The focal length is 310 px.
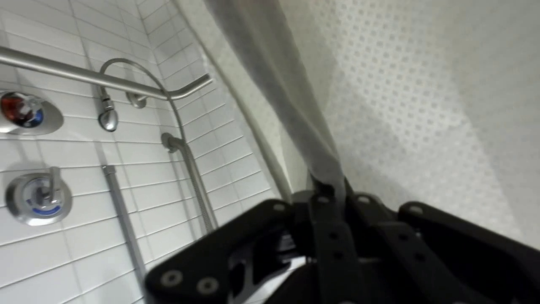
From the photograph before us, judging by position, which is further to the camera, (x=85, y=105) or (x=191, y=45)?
(x=191, y=45)

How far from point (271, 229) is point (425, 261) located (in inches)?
1.88

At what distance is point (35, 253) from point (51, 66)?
1.418ft

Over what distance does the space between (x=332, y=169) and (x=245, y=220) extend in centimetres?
5.1

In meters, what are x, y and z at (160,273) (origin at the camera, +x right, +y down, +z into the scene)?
(-0.030, 0.033, 0.085)

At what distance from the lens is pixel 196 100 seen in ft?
3.86

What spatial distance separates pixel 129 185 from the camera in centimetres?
88.8

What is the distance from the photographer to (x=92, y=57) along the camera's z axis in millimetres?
984

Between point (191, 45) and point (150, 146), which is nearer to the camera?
point (150, 146)

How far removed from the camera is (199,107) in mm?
1171

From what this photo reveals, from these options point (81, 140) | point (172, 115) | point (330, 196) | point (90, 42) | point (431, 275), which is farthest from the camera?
point (172, 115)

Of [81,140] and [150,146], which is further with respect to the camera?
[150,146]

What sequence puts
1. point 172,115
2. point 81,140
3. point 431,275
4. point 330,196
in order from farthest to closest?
point 172,115
point 81,140
point 330,196
point 431,275

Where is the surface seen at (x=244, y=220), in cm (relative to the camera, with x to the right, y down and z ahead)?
(-0.9, 2.4, 11.0)

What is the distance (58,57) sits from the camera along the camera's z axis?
869mm

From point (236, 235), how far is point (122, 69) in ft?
3.69

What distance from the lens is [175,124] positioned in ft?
3.91

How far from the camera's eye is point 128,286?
0.76 metres

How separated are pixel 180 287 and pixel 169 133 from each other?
110.6 cm

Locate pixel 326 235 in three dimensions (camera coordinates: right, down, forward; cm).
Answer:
(1.8, 2.6, 9.6)

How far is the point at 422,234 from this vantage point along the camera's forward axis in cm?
11.3

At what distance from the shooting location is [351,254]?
0.09 metres

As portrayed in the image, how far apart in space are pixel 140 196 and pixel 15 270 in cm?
34.8
